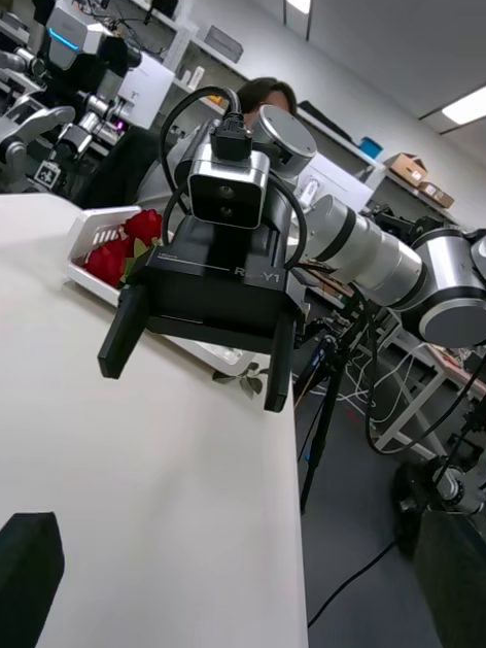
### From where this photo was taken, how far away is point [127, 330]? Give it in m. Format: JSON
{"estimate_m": 0.253}

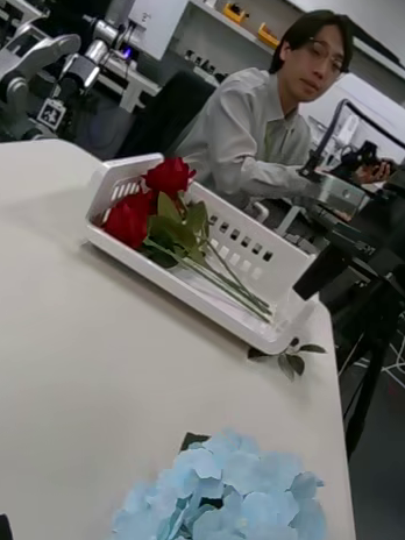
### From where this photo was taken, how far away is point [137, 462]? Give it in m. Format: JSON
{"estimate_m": 0.404}

